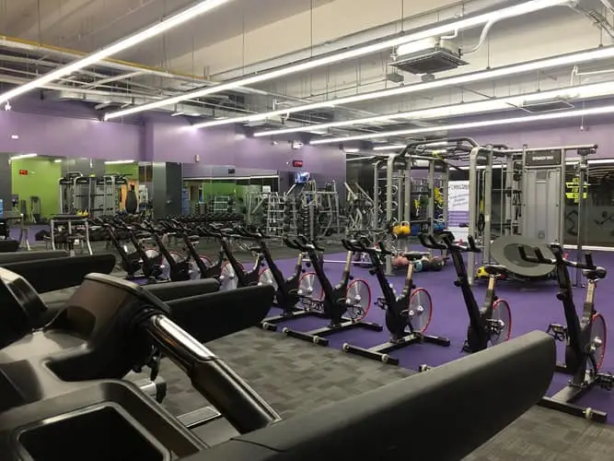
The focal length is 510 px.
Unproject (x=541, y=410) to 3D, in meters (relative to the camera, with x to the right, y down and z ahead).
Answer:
(1.62, 1.24, 3.48)

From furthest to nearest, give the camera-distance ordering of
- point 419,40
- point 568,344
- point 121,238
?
1. point 121,238
2. point 419,40
3. point 568,344

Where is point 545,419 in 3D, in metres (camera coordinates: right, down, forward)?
(1.57, 1.24, 3.32)

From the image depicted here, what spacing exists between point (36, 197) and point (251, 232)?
875 cm

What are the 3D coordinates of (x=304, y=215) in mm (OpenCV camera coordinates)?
(-80, -440, 14641)

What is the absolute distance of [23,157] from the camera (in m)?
12.0

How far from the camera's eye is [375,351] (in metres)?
4.64

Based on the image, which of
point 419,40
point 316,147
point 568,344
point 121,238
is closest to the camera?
point 568,344

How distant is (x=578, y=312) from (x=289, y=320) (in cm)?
372

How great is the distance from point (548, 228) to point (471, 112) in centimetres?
521

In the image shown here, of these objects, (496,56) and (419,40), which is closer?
(419,40)

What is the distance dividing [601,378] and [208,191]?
12.8m

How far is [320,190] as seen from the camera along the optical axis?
17469mm

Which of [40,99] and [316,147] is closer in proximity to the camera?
[40,99]

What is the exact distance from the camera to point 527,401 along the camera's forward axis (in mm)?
739

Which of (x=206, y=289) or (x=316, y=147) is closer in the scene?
(x=206, y=289)

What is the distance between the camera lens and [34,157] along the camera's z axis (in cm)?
1220

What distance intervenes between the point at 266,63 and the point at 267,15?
7.74 ft

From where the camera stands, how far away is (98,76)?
10578 millimetres

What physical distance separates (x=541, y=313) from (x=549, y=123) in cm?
1007

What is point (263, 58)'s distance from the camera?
33.9 ft

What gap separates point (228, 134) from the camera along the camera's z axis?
15328 millimetres

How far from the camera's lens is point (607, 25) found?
291 inches
